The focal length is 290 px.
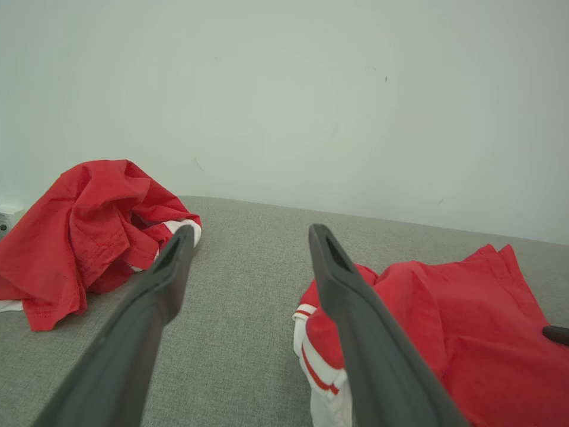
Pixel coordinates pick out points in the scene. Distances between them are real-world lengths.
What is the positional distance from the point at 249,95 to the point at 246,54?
8.0 centimetres

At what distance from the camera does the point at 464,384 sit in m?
0.218

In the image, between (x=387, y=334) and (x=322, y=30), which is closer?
(x=387, y=334)

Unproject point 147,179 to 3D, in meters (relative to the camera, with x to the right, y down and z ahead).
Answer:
(-0.147, -0.036, 0.292)

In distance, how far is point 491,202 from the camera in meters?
0.657

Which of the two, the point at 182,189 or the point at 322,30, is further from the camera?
the point at 182,189

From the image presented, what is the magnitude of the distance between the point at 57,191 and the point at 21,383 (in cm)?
15.1

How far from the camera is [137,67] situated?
575mm

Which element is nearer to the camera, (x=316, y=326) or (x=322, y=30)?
(x=316, y=326)

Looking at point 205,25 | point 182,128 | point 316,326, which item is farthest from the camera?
point 182,128

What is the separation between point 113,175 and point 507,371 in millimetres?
346

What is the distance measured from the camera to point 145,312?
0.225ft

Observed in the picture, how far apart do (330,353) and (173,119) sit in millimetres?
600

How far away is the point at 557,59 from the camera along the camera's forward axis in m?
0.555

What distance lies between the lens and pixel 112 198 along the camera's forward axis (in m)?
0.231

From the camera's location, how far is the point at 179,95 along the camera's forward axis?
1.950 ft

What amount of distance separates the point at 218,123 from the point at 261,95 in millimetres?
110

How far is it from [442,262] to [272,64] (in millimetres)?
460

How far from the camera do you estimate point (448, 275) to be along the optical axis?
1.096ft

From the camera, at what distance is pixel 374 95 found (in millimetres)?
588

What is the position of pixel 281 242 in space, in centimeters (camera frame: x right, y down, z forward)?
(-0.6, 3.7, 37.9)

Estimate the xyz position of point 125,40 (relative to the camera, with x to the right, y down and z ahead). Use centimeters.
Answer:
(-33.3, -36.8, 55.4)

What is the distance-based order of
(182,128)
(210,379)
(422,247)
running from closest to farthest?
(210,379)
(422,247)
(182,128)
